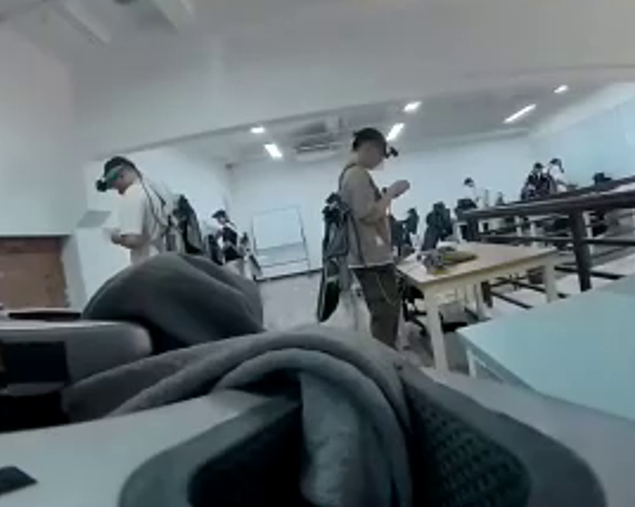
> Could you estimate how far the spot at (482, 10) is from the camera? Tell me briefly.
Measured from the camera, the spot at (482, 10) is 2.83 metres away.
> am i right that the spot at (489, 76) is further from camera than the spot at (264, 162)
No
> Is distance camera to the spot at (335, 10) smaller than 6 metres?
Yes
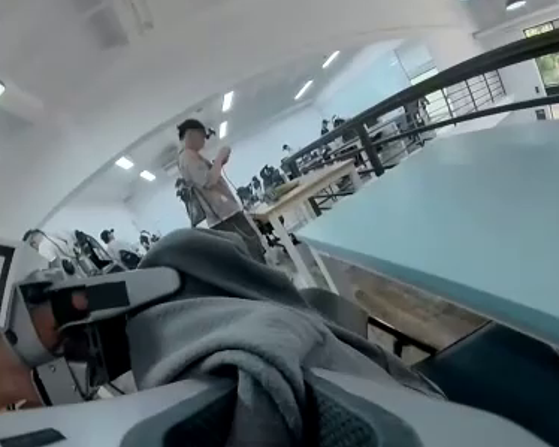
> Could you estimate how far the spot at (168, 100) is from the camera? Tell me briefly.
Measured from the camera, the spot at (168, 100) is 2.41 metres away.
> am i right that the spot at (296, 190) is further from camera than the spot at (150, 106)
No
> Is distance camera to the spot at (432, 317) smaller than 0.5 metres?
No
